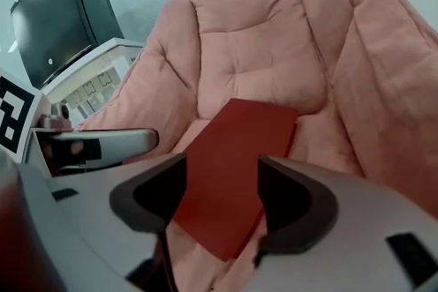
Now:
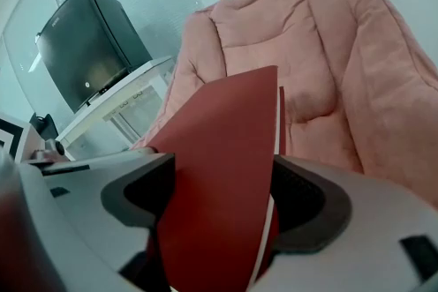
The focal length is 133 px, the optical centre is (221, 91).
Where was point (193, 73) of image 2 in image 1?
[161, 56]
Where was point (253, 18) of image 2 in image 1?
[237, 1]
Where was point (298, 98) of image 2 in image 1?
[281, 92]
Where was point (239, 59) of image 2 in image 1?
[217, 46]
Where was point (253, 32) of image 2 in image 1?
[235, 17]
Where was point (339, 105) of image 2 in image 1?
[330, 101]
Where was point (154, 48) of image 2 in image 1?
[133, 35]
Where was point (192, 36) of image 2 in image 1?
[168, 17]
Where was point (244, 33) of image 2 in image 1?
[225, 17]
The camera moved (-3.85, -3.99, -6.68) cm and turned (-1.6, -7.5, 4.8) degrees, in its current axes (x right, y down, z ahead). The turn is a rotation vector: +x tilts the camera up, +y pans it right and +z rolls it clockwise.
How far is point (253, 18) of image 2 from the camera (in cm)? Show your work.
Match in image 1: (237, 1)
Lens distortion: too large to triangulate
Depth by eye ≈ 41.0 cm
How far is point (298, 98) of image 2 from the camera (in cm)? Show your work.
Match in image 1: (281, 92)
Lens distortion: too large to triangulate
Depth by eye ≈ 34.4 cm
